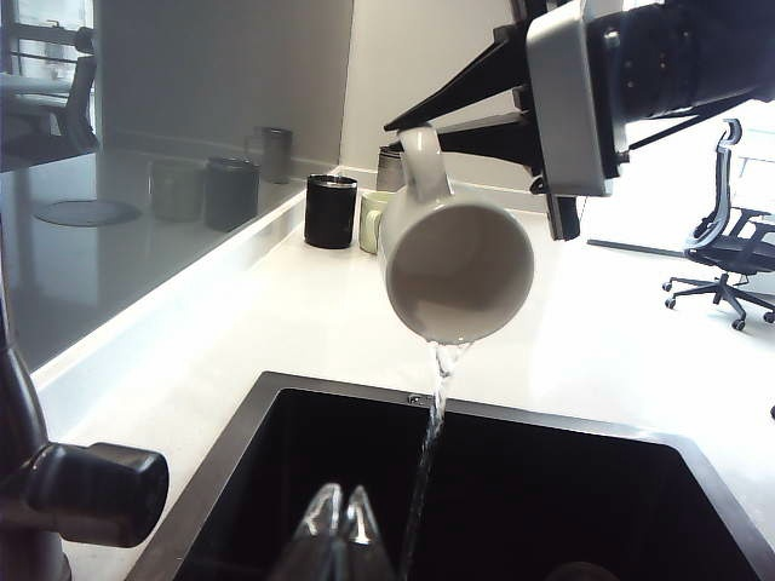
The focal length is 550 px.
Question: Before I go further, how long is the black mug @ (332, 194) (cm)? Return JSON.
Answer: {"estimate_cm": 11.8}

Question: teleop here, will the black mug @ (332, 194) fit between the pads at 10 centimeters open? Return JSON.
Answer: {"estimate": true}

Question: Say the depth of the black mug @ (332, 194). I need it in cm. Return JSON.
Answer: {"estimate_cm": 88.3}

